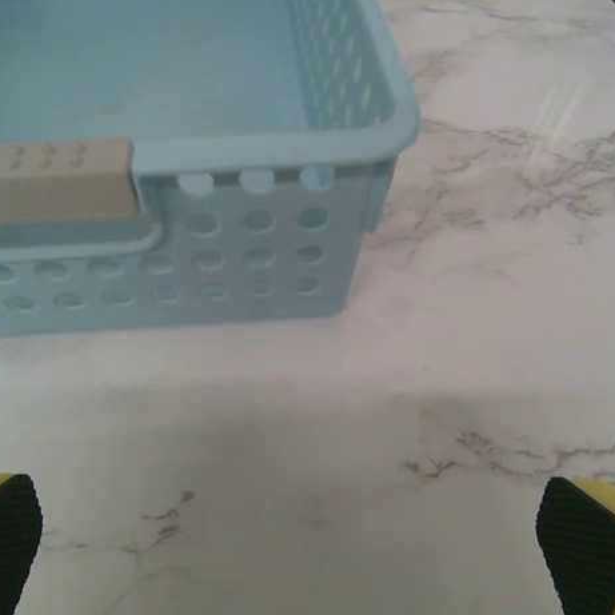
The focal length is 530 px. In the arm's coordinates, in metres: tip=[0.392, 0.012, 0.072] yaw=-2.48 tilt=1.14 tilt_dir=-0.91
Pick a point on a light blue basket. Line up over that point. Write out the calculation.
Light blue basket: pixel (247, 103)
Spot straight below the gripper: (289, 575)
Offset right in the picture ≈ -0.022 m
Offset up in the picture ≈ 0.208 m
Picture right, in the arm's axes = (cos(yaw), sin(yaw)) = (cos(-2.48), sin(-2.48)) = (-0.789, -0.614)
Picture up, in the arm's axes = (-sin(yaw), cos(yaw)) = (0.614, -0.789)
Move = offset right × picture right + offset up × picture up = -0.022 × (-0.789, -0.614) + 0.208 × (0.614, -0.789) = (0.145, -0.151) m
Goal = tip + move = (0.392, 0.012) + (0.145, -0.151) = (0.537, -0.139) m
Length of the move = √(0.145² + (-0.151)²) = 0.209 m
Lined up already (within 0.02 m)? 0.209 ≥ 0.02, so no
